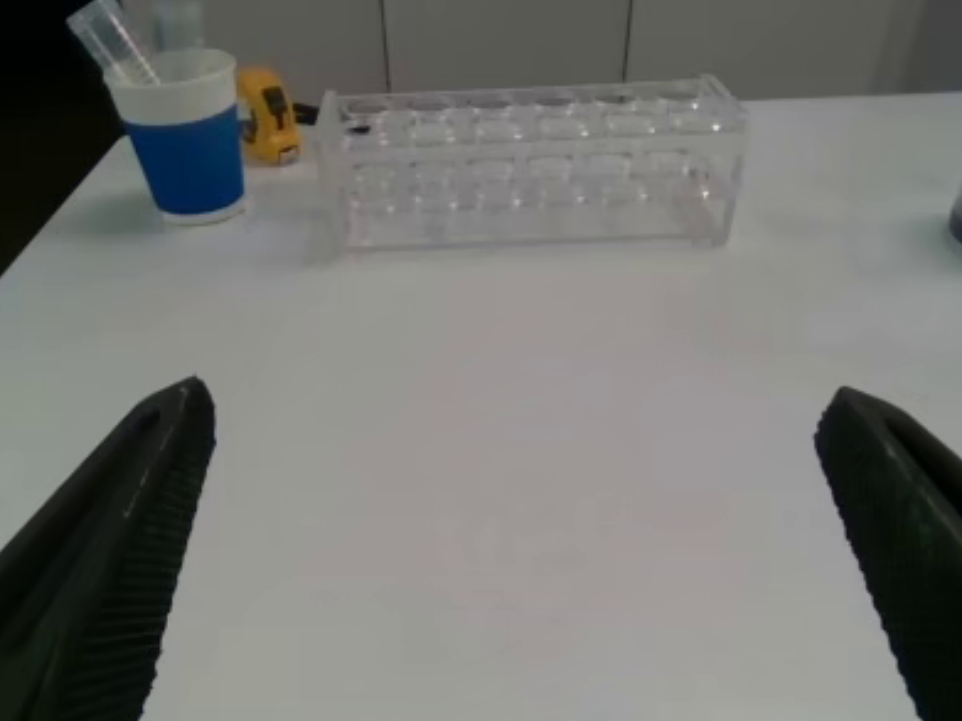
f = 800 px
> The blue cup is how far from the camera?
46.6cm
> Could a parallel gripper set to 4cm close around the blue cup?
no
